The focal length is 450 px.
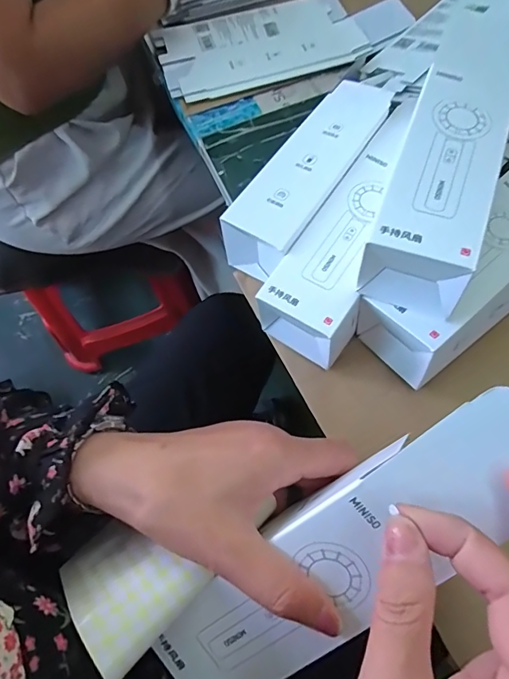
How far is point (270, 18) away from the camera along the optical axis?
20.94 inches

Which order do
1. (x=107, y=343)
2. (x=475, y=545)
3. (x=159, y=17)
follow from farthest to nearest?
(x=107, y=343), (x=159, y=17), (x=475, y=545)

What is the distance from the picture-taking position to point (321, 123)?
1.238 feet

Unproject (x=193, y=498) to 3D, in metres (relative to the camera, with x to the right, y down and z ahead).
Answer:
(-0.030, 0.079, 0.220)

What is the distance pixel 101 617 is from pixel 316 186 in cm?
31.7

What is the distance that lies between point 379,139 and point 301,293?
0.527 ft

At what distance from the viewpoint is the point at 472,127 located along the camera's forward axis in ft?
0.980

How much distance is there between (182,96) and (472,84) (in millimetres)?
301

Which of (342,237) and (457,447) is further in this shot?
(342,237)

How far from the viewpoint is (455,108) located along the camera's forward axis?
304 millimetres

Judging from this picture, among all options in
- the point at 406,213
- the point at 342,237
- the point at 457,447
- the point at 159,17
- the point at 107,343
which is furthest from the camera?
the point at 107,343

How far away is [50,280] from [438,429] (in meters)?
0.747

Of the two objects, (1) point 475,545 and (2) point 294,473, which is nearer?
(1) point 475,545

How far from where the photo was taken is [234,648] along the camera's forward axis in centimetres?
24.1

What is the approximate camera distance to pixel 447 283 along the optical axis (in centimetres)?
27.8

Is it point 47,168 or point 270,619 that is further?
point 47,168

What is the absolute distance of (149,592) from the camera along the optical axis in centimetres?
22.4

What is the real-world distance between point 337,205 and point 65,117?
426 millimetres

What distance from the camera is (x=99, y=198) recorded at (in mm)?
641

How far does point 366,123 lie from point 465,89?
81 mm

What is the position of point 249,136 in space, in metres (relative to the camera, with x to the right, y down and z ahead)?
(-0.006, -0.214, 0.470)

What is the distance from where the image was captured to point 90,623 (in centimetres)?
21.8

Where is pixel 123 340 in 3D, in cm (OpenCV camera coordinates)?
(-31.5, 0.3, 107.0)
